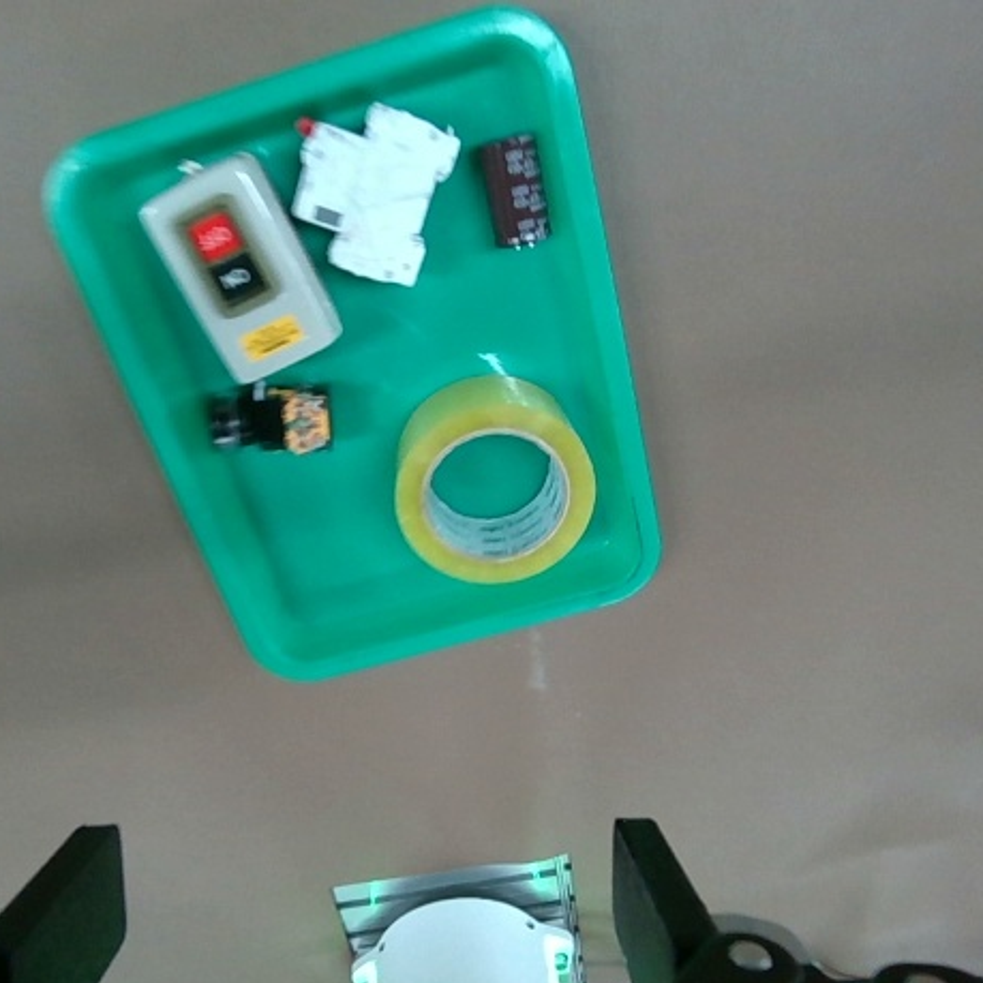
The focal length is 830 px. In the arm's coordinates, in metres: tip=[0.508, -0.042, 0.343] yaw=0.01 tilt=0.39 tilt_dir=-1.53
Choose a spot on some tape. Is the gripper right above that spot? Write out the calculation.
Tape: pixel (510, 547)
Spot straight below the gripper: (393, 353)
Error right in the image ≈ 0.066 m
Error up in the image ≈ -0.108 m
Image right, in the arm's axes = (cos(yaw), sin(yaw)) = (cos(0.01), sin(0.01)) = (1.000, 0.010)
Image up, in the arm's axes = (-sin(yaw), cos(yaw)) = (-0.010, 1.000)
Move = error right · image right + error up · image up = 0.066 · (1.000, 0.010) + (-0.108) · (-0.010, 1.000) = (0.067, -0.107) m
New position = tip + move = (0.508, -0.042) + (0.067, -0.107) = (0.575, -0.149) m
Distance to move = √(0.067² + (-0.107)²) = 0.126 m
Lined up (within 0.02 m)? 0.126 ≥ 0.02, so no
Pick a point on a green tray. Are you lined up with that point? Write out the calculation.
Green tray: pixel (328, 594)
Spot straight below the gripper: (393, 353)
Error right in the image ≈ -0.048 m
Error up in the image ≈ -0.159 m
Image right, in the arm's axes = (cos(yaw), sin(yaw)) = (cos(0.01), sin(0.01)) = (1.000, 0.010)
Image up, in the arm's axes = (-sin(yaw), cos(yaw)) = (-0.010, 1.000)
Move = error right · image right + error up · image up = -0.048 · (1.000, 0.010) + (-0.159) · (-0.010, 1.000) = (-0.046, -0.159) m
New position = tip + move = (0.508, -0.042) + (-0.046, -0.159) = (0.462, -0.201) m
Distance to move = √((-0.046)² + (-0.159)²) = 0.166 m
Lined up (within 0.02 m)? 0.166 ≥ 0.02, so no
